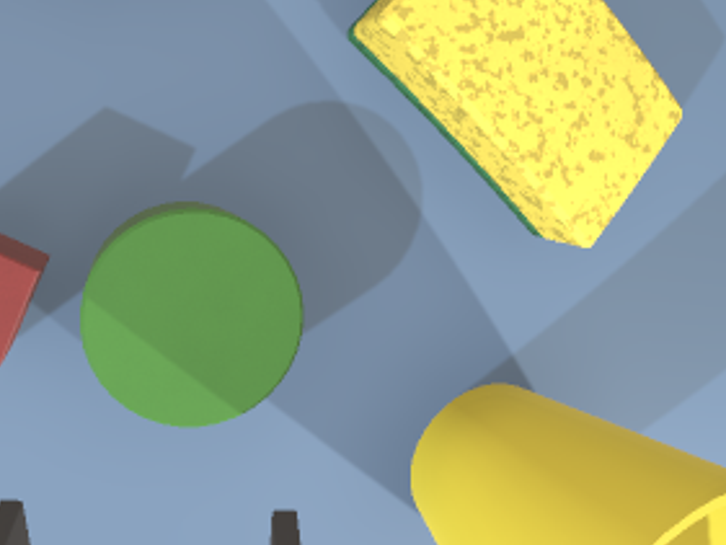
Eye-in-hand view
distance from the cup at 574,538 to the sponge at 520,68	4.8 inches
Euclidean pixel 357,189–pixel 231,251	2.1 inches
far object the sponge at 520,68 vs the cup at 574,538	the sponge
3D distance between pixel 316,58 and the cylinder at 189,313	3.3 inches
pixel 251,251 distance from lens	7.0 inches
